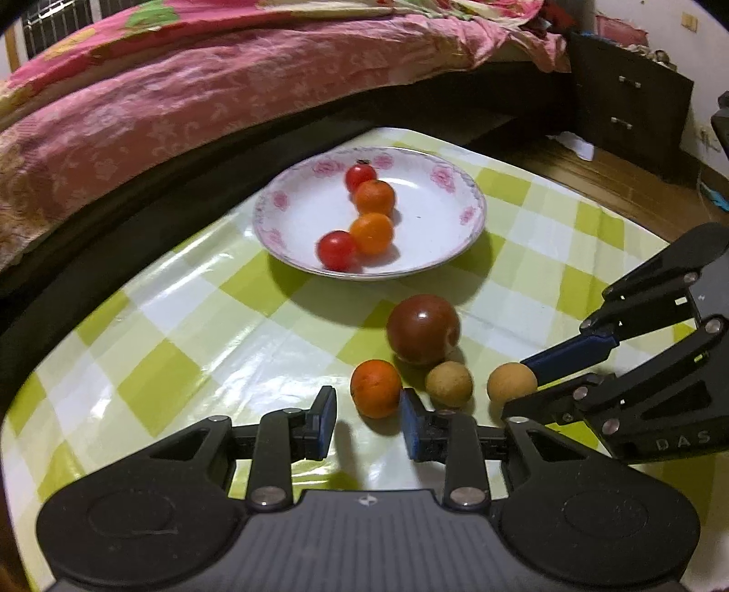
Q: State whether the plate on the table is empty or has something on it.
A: The plate has a few small round items on it.
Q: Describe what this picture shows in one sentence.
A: Black robot grippers reach over a green and white checked tablecloth with small round fruit-like items and a flower-patterned plate, beside a bed with pink bedding.
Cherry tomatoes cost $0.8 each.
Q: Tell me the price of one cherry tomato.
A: One cherry tomato costs $0.8.
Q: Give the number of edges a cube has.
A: Twelve edges
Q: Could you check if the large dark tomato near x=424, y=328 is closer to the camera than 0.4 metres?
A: yes
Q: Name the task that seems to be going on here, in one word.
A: Sorting
